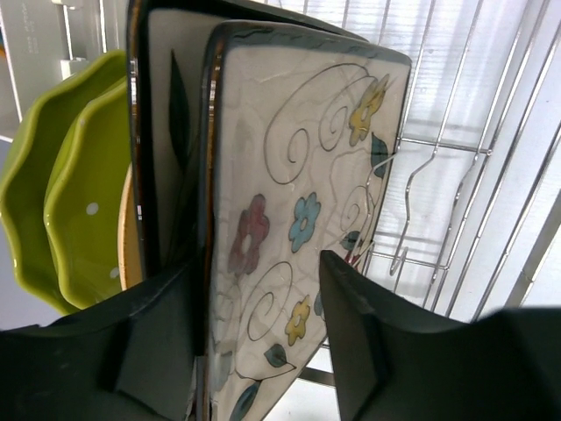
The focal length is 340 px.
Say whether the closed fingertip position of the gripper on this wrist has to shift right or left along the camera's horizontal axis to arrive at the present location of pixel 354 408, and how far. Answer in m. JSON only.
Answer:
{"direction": "right", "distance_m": 0.026}

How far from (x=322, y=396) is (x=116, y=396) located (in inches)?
16.91

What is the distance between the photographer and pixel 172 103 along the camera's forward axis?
101mm

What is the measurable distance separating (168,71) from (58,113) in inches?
4.45

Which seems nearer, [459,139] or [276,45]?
[276,45]

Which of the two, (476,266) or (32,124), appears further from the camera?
(476,266)

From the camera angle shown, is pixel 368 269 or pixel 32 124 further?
pixel 368 269

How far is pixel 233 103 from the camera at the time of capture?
106mm

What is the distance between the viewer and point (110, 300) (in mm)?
89

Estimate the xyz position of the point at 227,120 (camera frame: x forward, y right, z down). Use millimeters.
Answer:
(106, -15, -29)

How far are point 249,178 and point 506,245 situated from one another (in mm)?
293

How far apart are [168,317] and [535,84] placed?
0.31 m

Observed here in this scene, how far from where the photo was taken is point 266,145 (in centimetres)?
13.1

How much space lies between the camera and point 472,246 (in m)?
0.32

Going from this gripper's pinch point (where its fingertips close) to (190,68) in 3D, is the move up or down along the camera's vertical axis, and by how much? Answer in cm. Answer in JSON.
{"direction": "up", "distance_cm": 6.1}

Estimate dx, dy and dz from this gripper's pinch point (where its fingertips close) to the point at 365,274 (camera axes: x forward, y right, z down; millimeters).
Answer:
(204, 97, 43)

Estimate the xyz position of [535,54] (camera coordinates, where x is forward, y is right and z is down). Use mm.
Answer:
(254, 194, -121)

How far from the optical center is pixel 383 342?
2.55 inches

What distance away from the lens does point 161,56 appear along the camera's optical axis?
94 millimetres

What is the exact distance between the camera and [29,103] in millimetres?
195

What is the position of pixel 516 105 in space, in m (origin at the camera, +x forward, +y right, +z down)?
(0.269, 0.191, -0.088)

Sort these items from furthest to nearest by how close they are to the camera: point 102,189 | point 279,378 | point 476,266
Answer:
point 476,266 → point 279,378 → point 102,189

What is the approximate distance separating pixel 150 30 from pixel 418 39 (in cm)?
24.3

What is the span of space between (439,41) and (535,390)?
294 millimetres

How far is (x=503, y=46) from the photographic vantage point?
25.6cm

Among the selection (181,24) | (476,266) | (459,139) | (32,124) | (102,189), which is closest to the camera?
(181,24)

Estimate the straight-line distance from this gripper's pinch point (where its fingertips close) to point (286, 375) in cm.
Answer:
11.3
